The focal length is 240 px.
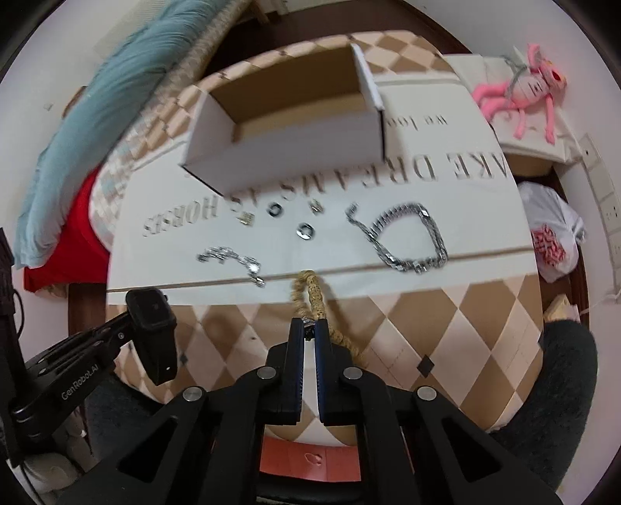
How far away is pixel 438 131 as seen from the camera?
0.192 metres

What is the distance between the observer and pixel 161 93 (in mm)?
405

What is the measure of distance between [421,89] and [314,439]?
1.280ft

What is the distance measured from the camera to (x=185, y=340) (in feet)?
0.746

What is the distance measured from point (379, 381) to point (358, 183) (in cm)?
17.7

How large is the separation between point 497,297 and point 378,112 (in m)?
0.172

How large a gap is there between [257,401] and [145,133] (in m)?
0.554

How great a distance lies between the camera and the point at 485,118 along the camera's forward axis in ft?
0.586

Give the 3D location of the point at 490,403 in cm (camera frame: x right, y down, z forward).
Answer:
(15.6, 11.9, 13.3)

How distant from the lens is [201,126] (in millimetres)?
206

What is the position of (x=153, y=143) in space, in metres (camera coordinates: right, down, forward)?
(-0.296, -0.231, 0.342)

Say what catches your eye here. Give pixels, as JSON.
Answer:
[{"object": "white plastic bag", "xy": [553, 241]}, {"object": "heavy silver link bracelet", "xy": [408, 241]}, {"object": "wooden bead bracelet", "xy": [311, 292]}, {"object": "pink plush toy", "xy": [520, 93]}]

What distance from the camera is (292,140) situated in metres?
0.172

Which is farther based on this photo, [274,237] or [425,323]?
[274,237]

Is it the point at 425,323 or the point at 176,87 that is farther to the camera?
the point at 176,87

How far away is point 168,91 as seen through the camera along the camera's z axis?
0.413 metres

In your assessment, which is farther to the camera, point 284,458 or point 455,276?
point 284,458

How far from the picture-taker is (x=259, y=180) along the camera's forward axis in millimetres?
227
